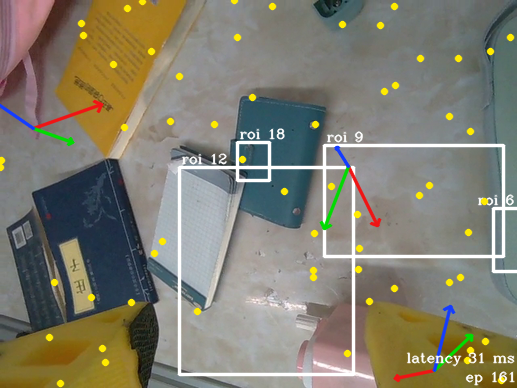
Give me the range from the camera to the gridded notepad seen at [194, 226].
Its depth is about 326 mm.
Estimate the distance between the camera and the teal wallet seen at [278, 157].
273 mm from the camera.
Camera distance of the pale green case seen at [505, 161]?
It's about 186 mm away.
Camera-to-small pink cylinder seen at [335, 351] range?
Roughly 201 mm from the viewpoint.
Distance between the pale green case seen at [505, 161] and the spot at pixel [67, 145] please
It's about 488 mm.
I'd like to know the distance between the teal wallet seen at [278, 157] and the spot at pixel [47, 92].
They're about 389 mm apart.
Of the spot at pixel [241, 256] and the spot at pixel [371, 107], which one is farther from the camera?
It's the spot at pixel [241, 256].
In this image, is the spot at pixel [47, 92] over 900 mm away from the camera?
No.
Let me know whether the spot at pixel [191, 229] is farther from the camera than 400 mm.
No.
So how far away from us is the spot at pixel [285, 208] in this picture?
Around 274 mm.
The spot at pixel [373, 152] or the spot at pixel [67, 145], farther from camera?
My answer is the spot at pixel [67, 145].
